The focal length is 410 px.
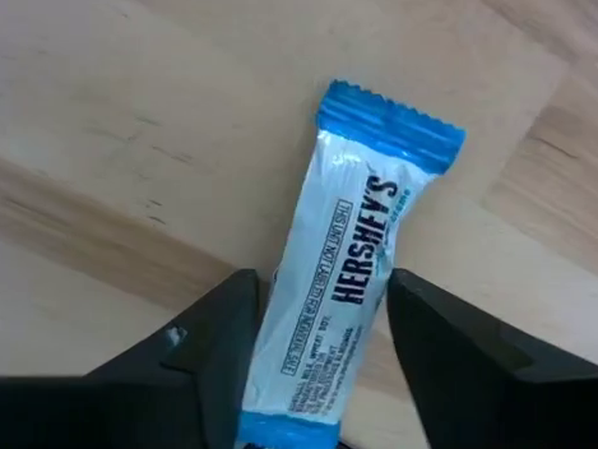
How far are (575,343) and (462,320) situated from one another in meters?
0.082

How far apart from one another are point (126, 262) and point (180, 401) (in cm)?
6.4

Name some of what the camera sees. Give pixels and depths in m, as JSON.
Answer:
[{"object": "blue-and-white bar", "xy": [347, 254], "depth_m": 0.095}]

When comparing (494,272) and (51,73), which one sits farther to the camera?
(494,272)

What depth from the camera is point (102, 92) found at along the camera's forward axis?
92mm

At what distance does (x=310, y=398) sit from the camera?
10.5cm

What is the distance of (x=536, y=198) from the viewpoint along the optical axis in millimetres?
114

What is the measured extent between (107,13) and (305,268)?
71 millimetres

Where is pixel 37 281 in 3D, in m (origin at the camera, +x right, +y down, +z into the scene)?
(-0.066, 0.014, 0.103)

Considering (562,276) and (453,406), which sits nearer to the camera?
(453,406)

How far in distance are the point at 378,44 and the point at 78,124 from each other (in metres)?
0.072

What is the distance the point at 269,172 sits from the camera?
0.103m

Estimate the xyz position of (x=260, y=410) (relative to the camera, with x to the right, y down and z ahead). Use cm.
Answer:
(-1.0, 4.6, 10.4)

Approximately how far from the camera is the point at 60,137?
9.4 centimetres

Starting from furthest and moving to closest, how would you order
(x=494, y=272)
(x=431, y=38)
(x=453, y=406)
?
(x=494, y=272), (x=431, y=38), (x=453, y=406)

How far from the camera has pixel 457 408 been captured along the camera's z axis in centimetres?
7.4

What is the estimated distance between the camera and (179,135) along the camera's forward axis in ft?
0.319

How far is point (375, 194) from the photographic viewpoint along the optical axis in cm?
9.2
